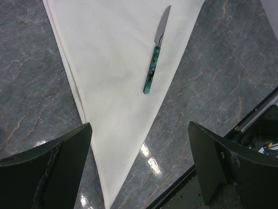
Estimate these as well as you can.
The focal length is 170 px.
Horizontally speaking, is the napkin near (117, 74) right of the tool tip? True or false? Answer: False
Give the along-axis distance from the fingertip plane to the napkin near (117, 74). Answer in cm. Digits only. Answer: 19.7
